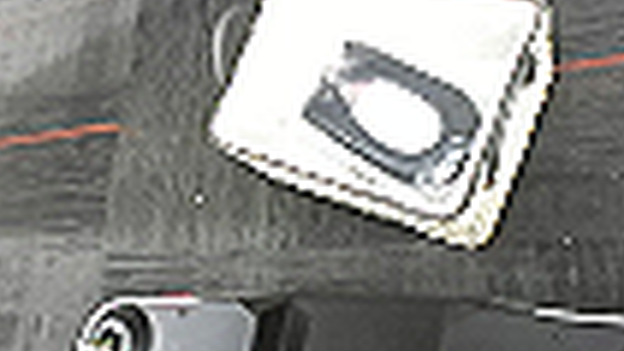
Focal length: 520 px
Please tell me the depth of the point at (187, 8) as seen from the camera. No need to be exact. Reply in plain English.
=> The point at (187, 8) lies at roughly 109 cm from the camera.
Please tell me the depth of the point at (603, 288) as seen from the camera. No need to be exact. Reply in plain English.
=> The point at (603, 288) lies at roughly 60 cm from the camera.
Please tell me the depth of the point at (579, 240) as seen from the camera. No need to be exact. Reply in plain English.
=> The point at (579, 240) lies at roughly 63 cm from the camera.
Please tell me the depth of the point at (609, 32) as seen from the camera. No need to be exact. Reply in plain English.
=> The point at (609, 32) lies at roughly 69 cm from the camera.
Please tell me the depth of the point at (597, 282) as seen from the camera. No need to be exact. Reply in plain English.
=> The point at (597, 282) lies at roughly 60 cm from the camera.
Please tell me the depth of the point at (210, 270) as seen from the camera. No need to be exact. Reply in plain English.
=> The point at (210, 270) lies at roughly 88 cm from the camera.
